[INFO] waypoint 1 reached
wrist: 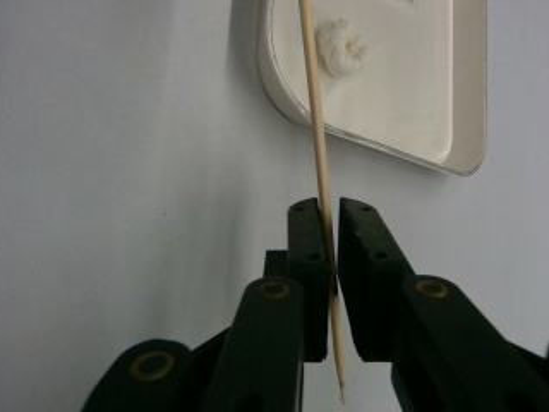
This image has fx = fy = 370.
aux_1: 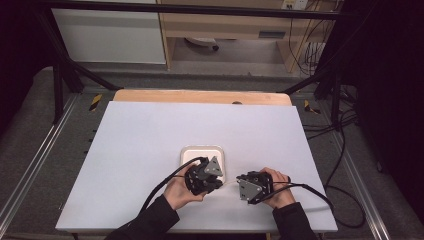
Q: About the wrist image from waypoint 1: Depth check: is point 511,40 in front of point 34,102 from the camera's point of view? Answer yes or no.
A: No.
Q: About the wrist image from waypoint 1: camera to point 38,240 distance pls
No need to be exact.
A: 10 centimeters.
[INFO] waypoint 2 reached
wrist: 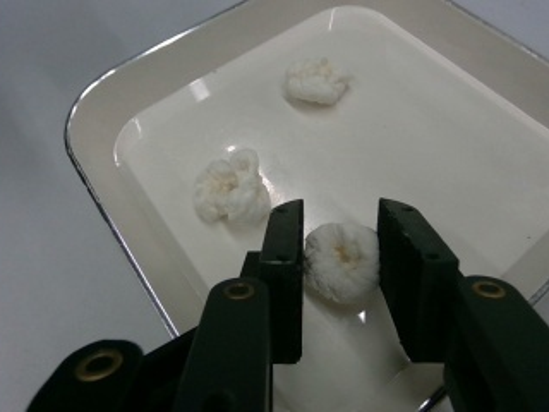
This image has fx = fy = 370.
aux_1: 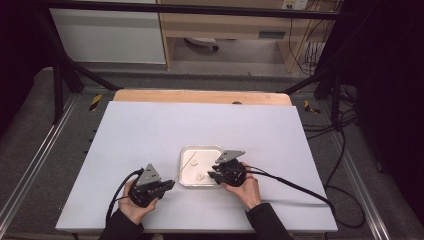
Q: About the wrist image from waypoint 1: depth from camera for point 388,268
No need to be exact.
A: 7 centimeters.
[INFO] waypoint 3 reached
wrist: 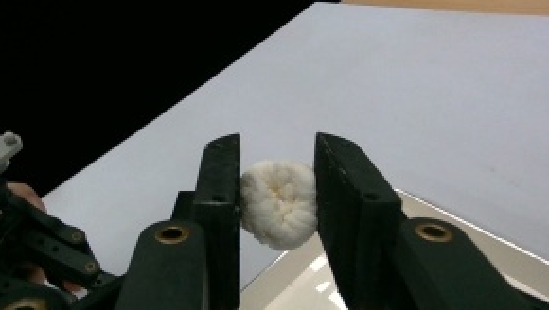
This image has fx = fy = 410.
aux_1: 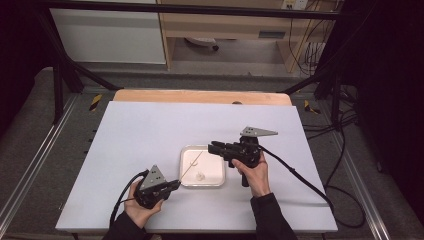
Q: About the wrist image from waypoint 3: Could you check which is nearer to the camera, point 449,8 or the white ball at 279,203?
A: The white ball at 279,203.
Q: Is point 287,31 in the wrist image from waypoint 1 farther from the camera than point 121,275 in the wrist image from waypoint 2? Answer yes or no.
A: Yes.
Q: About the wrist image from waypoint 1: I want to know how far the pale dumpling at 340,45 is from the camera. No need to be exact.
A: 15 centimeters.
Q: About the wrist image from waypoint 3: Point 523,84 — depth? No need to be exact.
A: 32 centimeters.
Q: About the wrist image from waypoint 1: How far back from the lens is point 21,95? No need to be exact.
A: 10 centimeters.
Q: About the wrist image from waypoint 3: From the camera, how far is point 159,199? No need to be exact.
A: 39 centimeters.
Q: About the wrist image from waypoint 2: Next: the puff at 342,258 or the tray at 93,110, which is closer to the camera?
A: The puff.
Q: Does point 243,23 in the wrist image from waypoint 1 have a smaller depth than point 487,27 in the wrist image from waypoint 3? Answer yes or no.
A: Yes.
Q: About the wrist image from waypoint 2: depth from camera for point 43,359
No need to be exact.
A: 12 centimeters.
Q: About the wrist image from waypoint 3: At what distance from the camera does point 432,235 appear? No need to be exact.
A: 7 centimeters.
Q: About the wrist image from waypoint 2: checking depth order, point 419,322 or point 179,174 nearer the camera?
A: Point 419,322.
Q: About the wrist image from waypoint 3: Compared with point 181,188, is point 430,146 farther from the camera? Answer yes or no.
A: No.
